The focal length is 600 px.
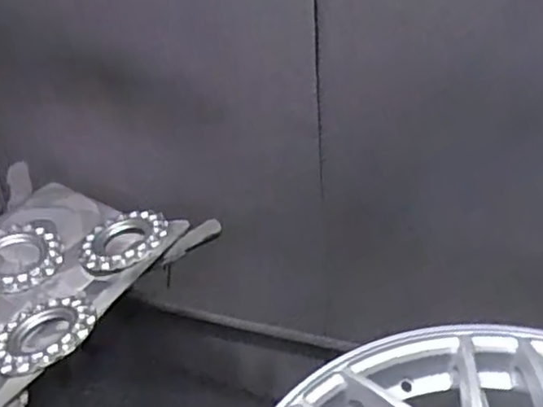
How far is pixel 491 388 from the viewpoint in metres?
0.575

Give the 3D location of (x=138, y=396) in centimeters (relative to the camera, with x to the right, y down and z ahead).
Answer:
(-34.8, 50.6, 157.3)

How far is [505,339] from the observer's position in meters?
0.575

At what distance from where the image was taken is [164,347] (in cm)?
155.6

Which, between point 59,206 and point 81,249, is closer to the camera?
point 81,249

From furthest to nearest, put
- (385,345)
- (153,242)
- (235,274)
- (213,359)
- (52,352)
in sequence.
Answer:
(213,359) → (235,274) → (153,242) → (52,352) → (385,345)

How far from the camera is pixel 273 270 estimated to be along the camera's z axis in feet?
4.530

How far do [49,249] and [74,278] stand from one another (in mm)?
79

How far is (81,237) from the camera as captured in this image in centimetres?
112.8

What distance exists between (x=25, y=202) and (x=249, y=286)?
53.1 centimetres

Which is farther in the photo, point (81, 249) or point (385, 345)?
point (81, 249)

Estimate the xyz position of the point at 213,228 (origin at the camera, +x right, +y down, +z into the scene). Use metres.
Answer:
(-0.100, 0.043, 1.039)

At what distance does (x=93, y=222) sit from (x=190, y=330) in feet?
1.505

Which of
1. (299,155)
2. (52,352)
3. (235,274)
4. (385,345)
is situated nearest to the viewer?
(385,345)

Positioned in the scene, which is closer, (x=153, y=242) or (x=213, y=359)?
(x=153, y=242)

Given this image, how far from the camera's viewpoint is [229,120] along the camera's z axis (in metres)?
1.089

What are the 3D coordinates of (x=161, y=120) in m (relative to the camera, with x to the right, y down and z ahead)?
(-0.196, -0.149, 1.073)

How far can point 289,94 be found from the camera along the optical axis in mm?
1074

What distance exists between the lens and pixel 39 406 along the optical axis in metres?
1.329

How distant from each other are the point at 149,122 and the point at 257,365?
0.732 m

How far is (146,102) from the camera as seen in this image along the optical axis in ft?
3.337

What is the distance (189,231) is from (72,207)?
309mm

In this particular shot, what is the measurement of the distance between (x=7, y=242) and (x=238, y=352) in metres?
0.663
